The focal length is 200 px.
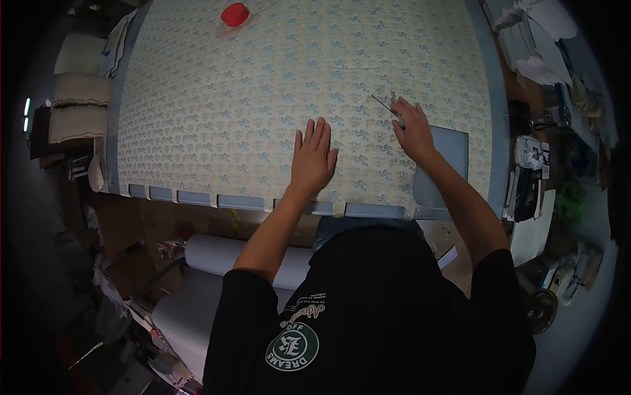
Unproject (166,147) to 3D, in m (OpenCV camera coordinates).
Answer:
(-0.521, -0.164, 0.549)

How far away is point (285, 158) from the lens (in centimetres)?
50.7

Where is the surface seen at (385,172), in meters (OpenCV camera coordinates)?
(0.173, -0.055, 0.482)

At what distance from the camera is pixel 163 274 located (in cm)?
166.3

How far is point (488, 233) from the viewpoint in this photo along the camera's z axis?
270 millimetres

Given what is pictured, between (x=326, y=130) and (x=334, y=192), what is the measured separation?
153 mm

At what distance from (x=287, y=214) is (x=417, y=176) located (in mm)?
345

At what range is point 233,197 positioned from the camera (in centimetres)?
56.1

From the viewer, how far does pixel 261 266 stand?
1.155 feet

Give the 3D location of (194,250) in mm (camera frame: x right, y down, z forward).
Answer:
(-1006, 457, 1412)

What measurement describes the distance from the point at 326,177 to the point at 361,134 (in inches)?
5.32

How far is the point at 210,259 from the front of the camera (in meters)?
1.474

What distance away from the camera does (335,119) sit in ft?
1.542

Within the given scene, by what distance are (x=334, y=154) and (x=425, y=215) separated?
0.303 m

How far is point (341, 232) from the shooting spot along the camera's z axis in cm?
57.3

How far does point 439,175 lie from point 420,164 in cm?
5.3

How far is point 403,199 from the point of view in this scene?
1.594 ft

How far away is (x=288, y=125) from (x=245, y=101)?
0.480 feet
